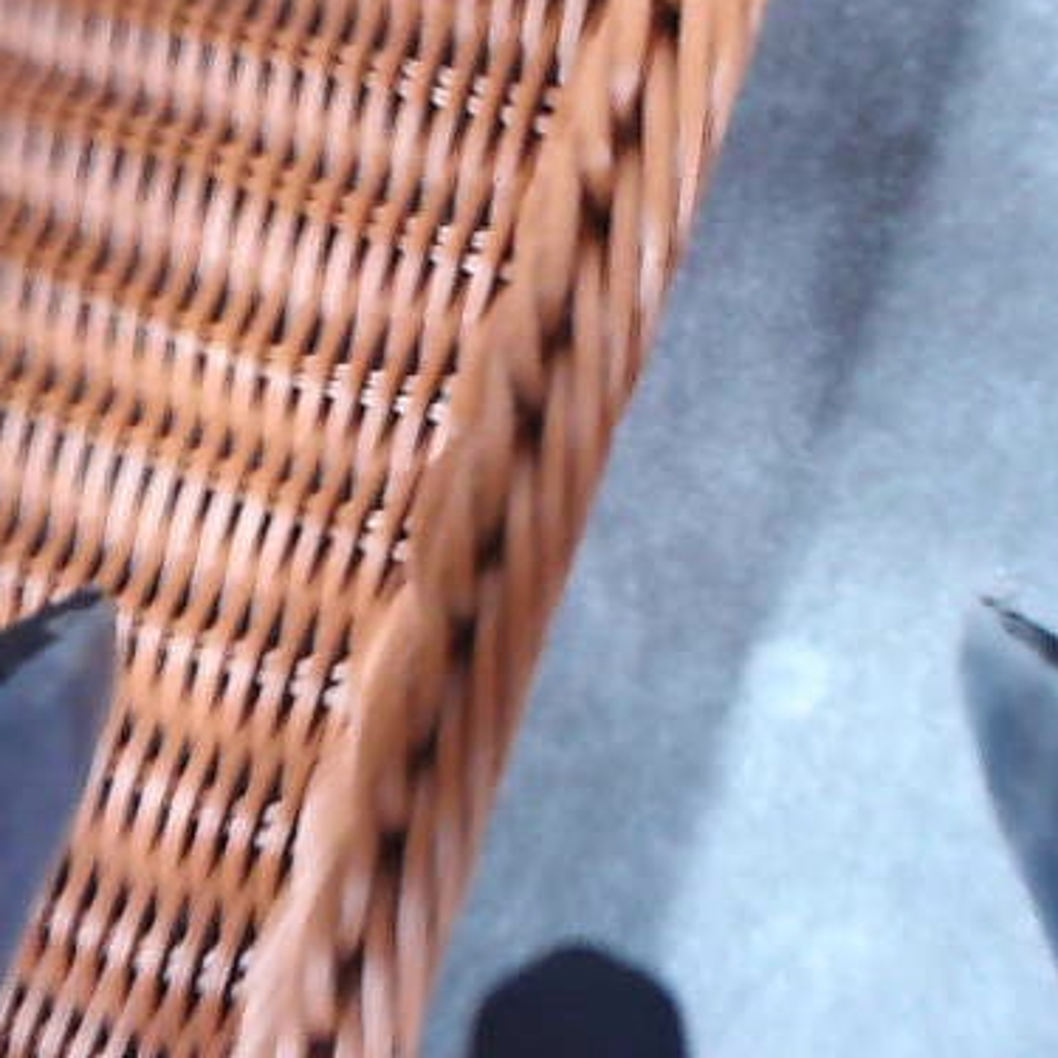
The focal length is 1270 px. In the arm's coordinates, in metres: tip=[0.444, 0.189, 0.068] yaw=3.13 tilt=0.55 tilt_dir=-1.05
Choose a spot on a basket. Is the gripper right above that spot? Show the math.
Basket: at (187, 111)
Spot straight below the gripper: (563, 622)
Gap right in the picture ≈ -0.070 m
Gap up in the picture ≈ 0.070 m
Picture right, in the arm's axes = (cos(yaw), sin(yaw)) = (cos(3.13), sin(3.13)) = (-1.000, 0.012)
Picture up, in the arm's axes = (-sin(yaw), cos(yaw)) = (-0.012, -1.000)
Move = gap right · picture right + gap up · picture up = -0.070 · (-1.000, 0.012) + 0.070 · (-0.012, -1.000) = (0.069, -0.071) m
New position = tip + move = (0.444, 0.189) + (0.069, -0.071) = (0.513, 0.118) m
Distance to move = √(0.069² + (-0.071)²) = 0.099 m
Lined up (within 0.02 m)? 0.099 ≥ 0.02, so no
